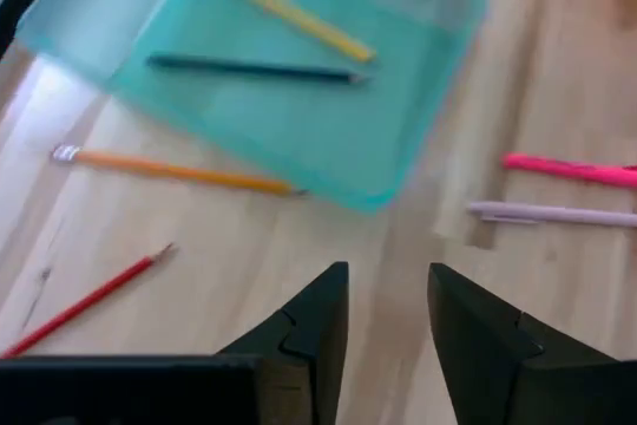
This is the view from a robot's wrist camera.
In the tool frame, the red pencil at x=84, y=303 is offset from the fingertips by 19.9 cm left, 8.9 cm down and 12.5 cm forward.
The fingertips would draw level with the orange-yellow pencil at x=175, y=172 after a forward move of 17.6 cm.
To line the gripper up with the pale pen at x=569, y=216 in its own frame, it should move 13.7 cm right and 3.7 cm down.
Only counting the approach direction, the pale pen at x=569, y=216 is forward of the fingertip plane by 15.5 cm.
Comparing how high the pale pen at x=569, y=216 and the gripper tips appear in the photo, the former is higher.
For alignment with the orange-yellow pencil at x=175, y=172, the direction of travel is left.
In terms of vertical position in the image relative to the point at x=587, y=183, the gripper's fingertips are further down.
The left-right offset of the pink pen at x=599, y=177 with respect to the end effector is 16.1 cm right.
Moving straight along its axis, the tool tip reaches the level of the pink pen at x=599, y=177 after 16.9 cm.
